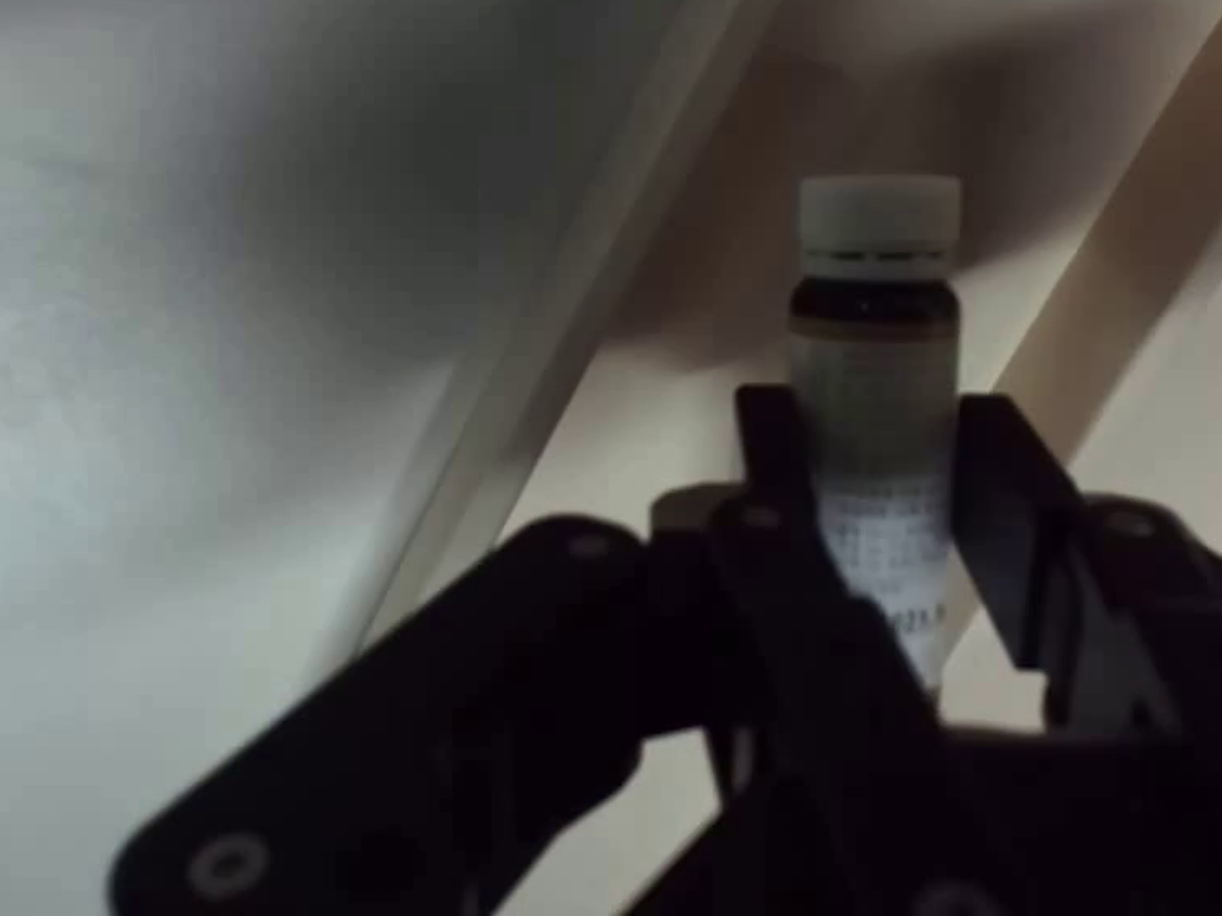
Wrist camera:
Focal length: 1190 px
Next: overall length of the white cap @ column 874, row 218. A rough figure will do.
roughly 2 cm
Need depth of the bottle @ column 874, row 300 from the camera. A rough figure will do.
roughly 15 cm
What's the distance from my viewpoint to the white cap @ column 874, row 218? A rough figure will do.
roughly 15 cm
check: width of the white cap @ column 874, row 218 < 3 cm?
yes
